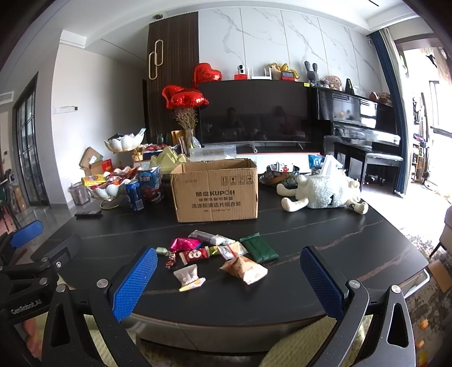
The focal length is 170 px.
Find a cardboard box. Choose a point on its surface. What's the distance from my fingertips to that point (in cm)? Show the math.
Where the fingertips would meet: at (230, 242), depth ≈ 12.9 cm
Cardboard box: at (214, 190), depth ≈ 45.7 cm
Ahead = object depth - fingertip depth = 45.7 - 12.9 = 32.8 cm
Right of the fingertips ≈ -3.9 cm
Down from the fingertips ≈ -4.7 cm
Straight-line distance = √(ahead² + right² + down²) = √(32.8² + (-3.9)² + (-4.7)²) = 33.4 cm
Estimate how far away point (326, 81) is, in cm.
148.1
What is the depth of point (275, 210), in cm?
54.1
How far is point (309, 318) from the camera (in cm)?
20.6
